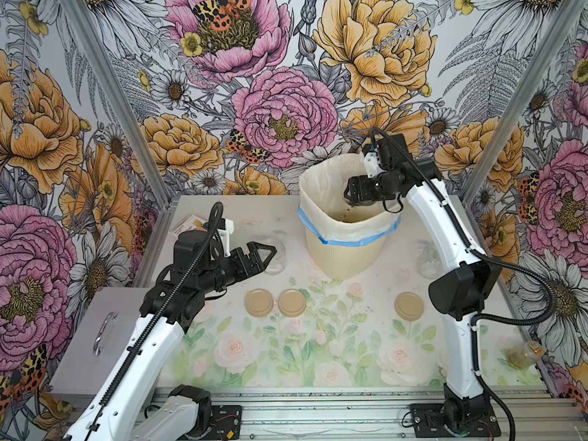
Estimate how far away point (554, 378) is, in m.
0.853
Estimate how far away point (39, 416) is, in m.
0.673
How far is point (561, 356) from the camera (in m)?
0.825
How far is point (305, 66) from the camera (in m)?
0.899
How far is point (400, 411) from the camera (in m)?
0.798
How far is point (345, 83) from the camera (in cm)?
93.7
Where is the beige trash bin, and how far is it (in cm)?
(341, 264), 103.7 cm
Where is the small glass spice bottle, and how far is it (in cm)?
(525, 354), 78.9 cm
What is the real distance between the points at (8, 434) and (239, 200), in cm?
88.4
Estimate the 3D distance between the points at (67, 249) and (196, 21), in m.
0.653
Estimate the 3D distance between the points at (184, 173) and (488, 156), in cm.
109.9
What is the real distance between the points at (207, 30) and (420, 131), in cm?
71.2
